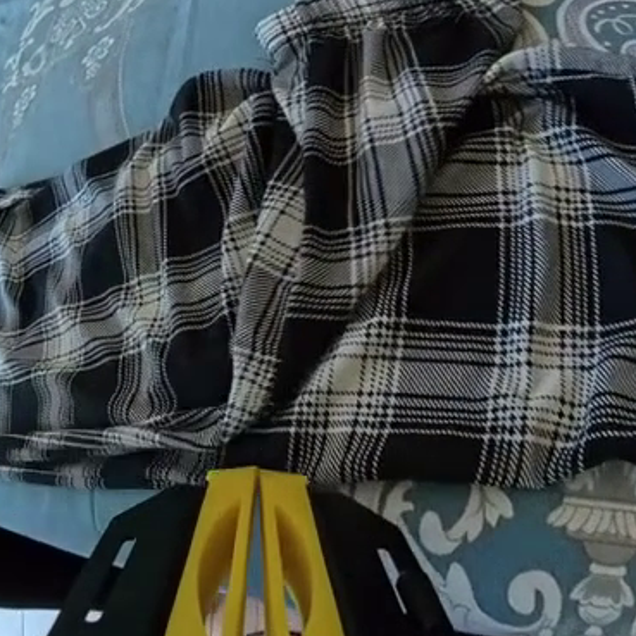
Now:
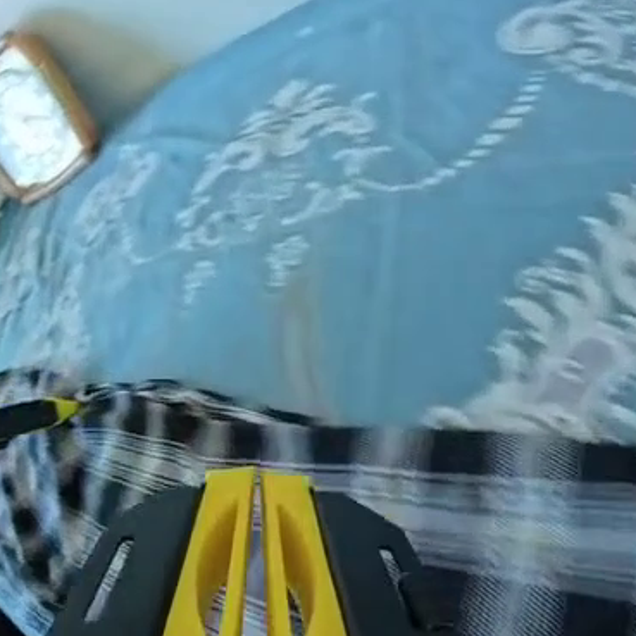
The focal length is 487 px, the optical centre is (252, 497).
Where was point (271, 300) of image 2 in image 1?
[85, 90]
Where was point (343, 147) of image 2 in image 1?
out of view
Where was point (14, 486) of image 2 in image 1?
out of view
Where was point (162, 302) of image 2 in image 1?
out of view
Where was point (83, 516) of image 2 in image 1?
out of view
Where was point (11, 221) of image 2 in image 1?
out of view
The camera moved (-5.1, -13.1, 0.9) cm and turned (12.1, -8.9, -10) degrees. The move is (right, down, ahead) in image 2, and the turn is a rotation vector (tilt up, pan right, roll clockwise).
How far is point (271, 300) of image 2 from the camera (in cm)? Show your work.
Same point in image 1: (85, 90)
Lens distortion: too large to triangulate
Estimated depth ≈ 42.3 cm
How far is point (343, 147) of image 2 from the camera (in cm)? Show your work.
Same point in image 1: out of view, so can't triangulate
Estimated depth ≈ 42.7 cm
